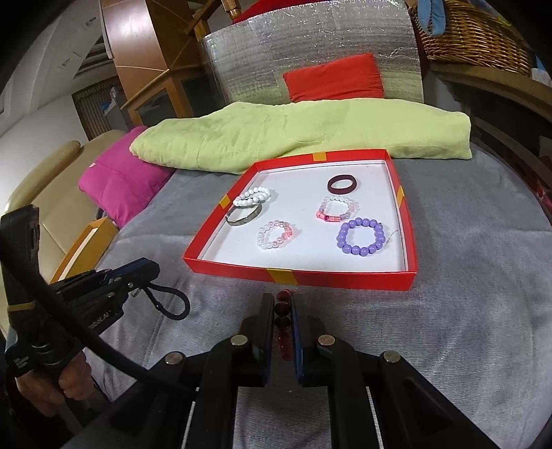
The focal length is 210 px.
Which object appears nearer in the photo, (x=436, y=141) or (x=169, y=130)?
(x=436, y=141)

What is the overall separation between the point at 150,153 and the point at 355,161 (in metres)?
0.533

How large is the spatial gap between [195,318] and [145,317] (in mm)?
93

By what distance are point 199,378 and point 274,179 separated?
0.372 meters

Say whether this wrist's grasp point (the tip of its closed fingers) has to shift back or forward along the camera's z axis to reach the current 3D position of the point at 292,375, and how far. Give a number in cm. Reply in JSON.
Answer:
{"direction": "forward", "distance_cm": 2.4}

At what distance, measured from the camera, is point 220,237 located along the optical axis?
0.307 m

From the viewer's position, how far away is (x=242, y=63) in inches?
28.92

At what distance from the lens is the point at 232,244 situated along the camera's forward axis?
0.942 ft

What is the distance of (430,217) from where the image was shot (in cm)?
23.2

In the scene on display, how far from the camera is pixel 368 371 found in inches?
2.50

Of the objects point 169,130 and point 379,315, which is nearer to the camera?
point 379,315

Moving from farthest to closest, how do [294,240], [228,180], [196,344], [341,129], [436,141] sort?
[228,180], [341,129], [436,141], [294,240], [196,344]

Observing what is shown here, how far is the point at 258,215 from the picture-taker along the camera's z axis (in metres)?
0.321

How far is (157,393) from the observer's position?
0.154 feet

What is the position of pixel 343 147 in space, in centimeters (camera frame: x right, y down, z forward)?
(12.4, -18.8, 37.4)

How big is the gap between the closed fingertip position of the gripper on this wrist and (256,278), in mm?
103

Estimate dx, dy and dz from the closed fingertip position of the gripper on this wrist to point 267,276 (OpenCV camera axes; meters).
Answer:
(-0.014, -0.002, 0.089)

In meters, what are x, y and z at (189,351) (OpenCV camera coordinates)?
(-0.097, 0.116, 0.192)

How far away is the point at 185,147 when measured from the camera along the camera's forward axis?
0.462 m

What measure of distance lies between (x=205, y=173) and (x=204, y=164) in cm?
4.8

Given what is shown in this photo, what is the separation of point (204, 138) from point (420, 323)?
55.5cm

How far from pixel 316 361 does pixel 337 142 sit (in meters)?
0.412

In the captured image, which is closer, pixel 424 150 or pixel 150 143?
pixel 424 150

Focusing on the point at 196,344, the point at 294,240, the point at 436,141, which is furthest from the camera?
the point at 436,141

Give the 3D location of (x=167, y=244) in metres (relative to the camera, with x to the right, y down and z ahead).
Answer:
(-0.204, 0.002, 0.348)

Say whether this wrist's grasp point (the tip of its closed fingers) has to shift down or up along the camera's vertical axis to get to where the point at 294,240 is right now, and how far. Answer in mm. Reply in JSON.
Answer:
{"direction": "up", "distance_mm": 41}

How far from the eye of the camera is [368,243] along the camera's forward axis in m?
0.227
